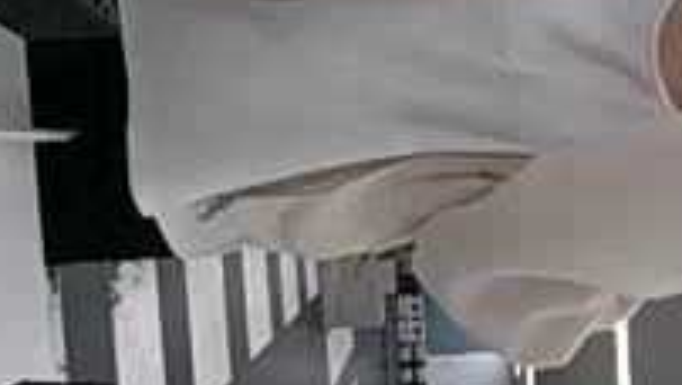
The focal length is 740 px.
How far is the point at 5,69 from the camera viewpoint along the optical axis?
0.630 metres

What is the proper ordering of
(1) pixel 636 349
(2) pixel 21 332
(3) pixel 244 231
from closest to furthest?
(2) pixel 21 332 → (3) pixel 244 231 → (1) pixel 636 349

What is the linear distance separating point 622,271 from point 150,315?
8.013 feet

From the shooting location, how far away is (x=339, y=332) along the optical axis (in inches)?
299.04

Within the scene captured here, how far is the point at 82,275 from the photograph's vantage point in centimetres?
230.4

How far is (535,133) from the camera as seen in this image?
0.647 meters

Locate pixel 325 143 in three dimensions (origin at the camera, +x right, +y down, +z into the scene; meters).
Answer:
(-0.013, -0.044, 0.660)

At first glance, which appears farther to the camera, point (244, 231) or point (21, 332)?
point (244, 231)

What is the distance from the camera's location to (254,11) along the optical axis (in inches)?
26.07

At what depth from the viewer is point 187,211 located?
71.1cm

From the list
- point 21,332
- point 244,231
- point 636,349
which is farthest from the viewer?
point 636,349

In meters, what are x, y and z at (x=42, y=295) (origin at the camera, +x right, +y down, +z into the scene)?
(-0.266, 0.092, 0.662)

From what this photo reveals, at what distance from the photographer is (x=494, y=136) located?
65.1 cm

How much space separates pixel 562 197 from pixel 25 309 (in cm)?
46.1

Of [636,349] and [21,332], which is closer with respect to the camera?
[21,332]

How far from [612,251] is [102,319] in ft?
6.986

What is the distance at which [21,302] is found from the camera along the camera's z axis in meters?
0.630

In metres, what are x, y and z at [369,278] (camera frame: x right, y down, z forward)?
(0.333, 0.976, 8.263)

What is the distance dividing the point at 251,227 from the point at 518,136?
0.273 metres

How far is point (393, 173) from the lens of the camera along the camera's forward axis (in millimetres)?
676

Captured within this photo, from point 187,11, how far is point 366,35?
164 millimetres

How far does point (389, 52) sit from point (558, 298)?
0.261 meters
